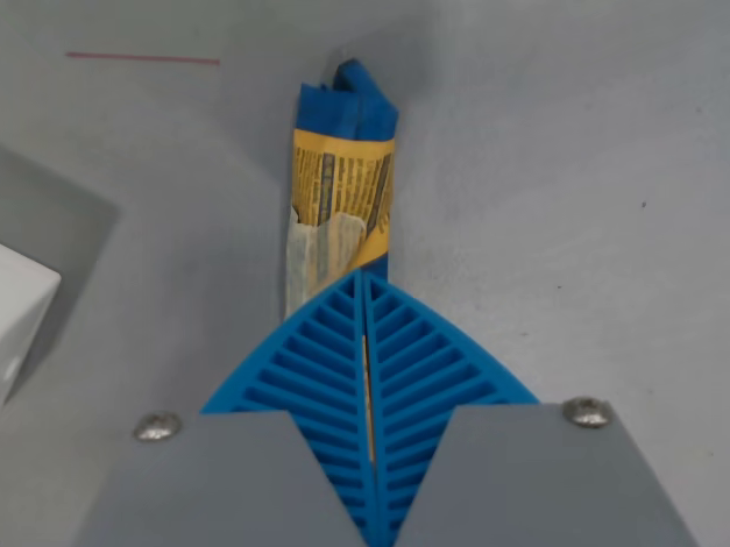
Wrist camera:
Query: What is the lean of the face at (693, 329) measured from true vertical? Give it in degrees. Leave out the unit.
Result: 90
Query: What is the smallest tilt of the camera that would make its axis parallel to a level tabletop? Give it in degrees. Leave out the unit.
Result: 66
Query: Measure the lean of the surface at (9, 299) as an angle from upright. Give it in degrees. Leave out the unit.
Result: 1
